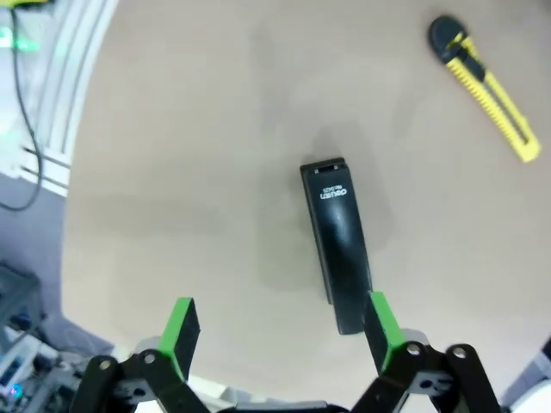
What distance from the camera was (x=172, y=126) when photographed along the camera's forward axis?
0.214 metres

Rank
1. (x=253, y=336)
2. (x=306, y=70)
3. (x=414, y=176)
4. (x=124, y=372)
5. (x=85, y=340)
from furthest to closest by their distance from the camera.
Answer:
1. (x=85, y=340)
2. (x=253, y=336)
3. (x=414, y=176)
4. (x=306, y=70)
5. (x=124, y=372)

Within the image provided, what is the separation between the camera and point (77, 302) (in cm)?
27.1

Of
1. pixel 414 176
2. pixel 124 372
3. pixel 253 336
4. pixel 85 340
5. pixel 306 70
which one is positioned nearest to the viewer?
pixel 124 372

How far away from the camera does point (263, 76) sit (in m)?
0.203

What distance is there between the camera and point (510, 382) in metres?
0.312

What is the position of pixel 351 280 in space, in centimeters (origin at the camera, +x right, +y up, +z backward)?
(4.9, -4.5, -19.6)

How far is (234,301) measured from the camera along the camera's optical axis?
26.2cm

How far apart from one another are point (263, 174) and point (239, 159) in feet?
0.067

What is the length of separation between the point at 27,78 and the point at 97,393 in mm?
455

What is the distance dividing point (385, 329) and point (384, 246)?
14.5 centimetres

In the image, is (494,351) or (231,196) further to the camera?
(494,351)

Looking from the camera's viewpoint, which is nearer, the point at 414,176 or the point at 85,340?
the point at 414,176

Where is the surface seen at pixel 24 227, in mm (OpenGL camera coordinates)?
(-1280, -78, -1220)

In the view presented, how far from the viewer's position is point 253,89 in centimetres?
20.6

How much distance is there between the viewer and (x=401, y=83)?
201mm

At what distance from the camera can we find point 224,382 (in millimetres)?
301

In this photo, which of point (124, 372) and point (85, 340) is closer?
point (124, 372)

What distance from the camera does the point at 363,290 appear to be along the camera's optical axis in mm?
196

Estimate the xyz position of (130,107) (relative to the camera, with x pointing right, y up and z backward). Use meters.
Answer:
(-0.110, 0.079, -0.210)

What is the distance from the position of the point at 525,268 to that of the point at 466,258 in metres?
0.092

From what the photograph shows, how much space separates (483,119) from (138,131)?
0.273m

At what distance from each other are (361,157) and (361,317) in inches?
4.50
